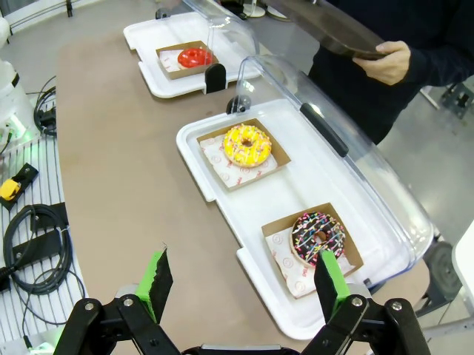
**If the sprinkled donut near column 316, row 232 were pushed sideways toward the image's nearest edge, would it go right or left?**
right

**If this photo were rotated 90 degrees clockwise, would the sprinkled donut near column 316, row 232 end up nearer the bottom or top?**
bottom

